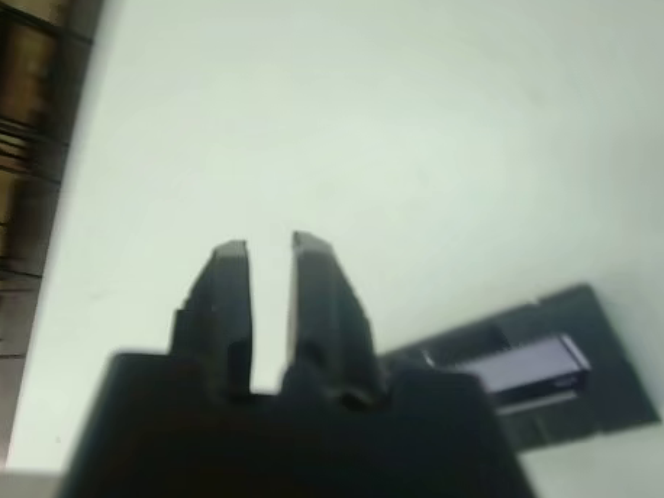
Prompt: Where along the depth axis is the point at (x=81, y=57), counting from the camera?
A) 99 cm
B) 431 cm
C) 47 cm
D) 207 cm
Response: D)

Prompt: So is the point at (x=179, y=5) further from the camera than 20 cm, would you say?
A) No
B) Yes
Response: B)

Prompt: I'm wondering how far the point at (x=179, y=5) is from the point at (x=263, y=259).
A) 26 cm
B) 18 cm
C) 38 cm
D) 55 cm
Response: A)

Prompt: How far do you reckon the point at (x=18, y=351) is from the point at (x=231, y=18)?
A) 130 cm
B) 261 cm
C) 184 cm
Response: B)

